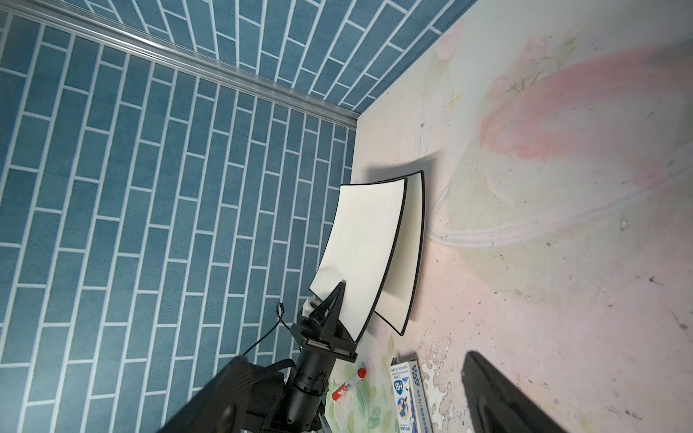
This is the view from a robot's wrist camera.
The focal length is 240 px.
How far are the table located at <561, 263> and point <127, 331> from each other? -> around 70.3 centimetres
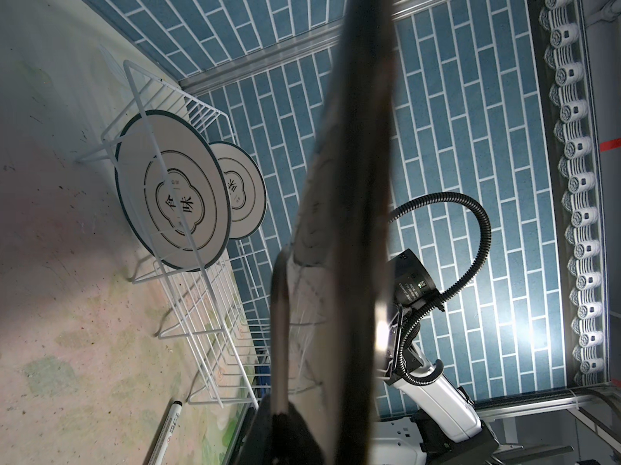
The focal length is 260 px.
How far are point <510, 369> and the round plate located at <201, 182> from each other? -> around 91.9 centimetres
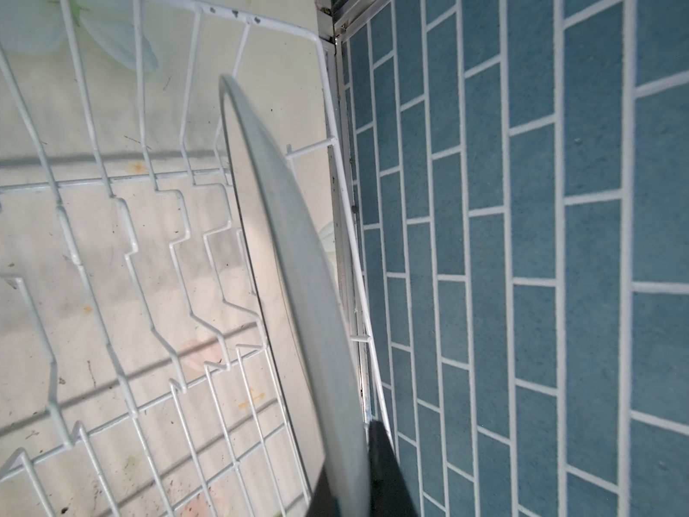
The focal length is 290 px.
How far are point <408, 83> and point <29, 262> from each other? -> around 36.8 centimetres
